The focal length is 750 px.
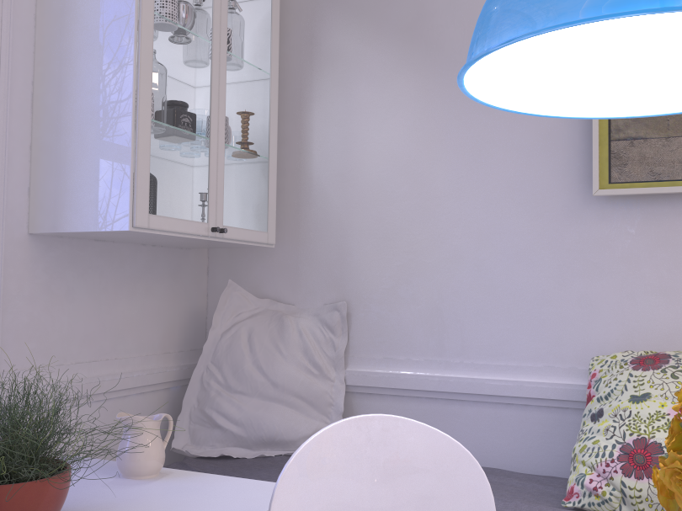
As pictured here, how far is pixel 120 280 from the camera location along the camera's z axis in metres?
2.64

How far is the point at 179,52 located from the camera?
7.56 feet

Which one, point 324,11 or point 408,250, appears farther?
point 324,11

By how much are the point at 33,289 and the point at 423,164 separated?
1396 mm

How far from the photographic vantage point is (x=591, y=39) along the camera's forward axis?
139 centimetres

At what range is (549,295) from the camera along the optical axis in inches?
99.8

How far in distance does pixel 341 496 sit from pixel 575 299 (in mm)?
1418

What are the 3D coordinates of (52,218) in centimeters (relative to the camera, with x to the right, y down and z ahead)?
(-86, -11, 222)

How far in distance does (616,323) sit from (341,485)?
1426mm

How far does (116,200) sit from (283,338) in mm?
927

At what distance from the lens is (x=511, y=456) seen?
2.56 metres

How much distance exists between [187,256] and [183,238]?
0.60 m

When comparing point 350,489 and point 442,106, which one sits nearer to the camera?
point 350,489

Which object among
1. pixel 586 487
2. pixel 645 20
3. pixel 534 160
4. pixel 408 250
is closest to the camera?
pixel 645 20

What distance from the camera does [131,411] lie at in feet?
8.80

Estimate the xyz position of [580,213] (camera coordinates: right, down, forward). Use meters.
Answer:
(0.81, -0.14, 2.51)

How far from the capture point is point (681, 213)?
2.38m

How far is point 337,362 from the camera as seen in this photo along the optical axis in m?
2.82

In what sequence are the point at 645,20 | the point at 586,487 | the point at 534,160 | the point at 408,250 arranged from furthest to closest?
the point at 408,250
the point at 534,160
the point at 586,487
the point at 645,20

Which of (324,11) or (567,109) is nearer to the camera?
(567,109)

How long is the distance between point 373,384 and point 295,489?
148 cm

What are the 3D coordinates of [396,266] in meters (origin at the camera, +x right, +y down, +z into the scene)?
(0.21, 0.04, 2.77)

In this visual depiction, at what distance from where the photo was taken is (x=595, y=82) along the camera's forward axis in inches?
55.6
